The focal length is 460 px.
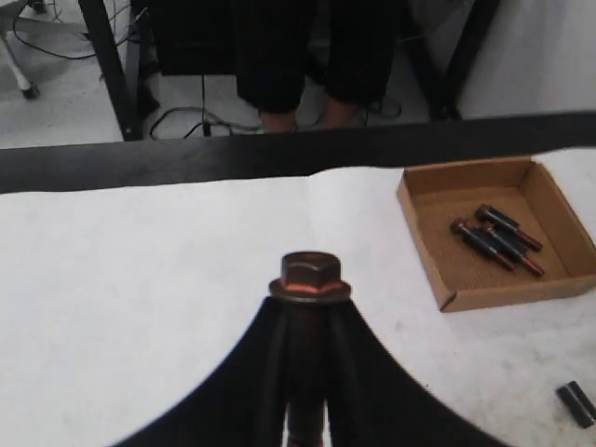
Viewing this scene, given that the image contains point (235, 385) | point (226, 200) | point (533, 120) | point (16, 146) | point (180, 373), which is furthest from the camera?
point (16, 146)

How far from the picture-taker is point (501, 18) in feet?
4.38

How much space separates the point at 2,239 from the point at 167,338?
199 mm

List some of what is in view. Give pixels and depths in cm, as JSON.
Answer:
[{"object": "held bolt", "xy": [309, 277], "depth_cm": 10.7}]

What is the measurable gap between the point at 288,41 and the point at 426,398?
3.091ft

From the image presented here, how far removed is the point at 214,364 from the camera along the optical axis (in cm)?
39.0

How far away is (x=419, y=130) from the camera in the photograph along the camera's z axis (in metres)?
0.59

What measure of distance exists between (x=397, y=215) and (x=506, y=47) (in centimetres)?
106.7

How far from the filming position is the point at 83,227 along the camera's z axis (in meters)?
0.47

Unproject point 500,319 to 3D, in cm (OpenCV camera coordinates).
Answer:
(19.0, 11.0, 43.6)

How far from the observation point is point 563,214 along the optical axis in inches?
18.91

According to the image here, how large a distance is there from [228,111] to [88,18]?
0.58 meters

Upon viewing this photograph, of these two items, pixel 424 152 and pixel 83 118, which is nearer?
pixel 424 152

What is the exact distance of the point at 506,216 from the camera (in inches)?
19.37

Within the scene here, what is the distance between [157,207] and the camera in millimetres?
490

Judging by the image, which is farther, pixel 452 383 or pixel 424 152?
pixel 424 152

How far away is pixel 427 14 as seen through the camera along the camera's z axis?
1.73 meters

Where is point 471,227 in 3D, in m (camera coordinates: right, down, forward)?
(0.182, 0.025, 0.485)
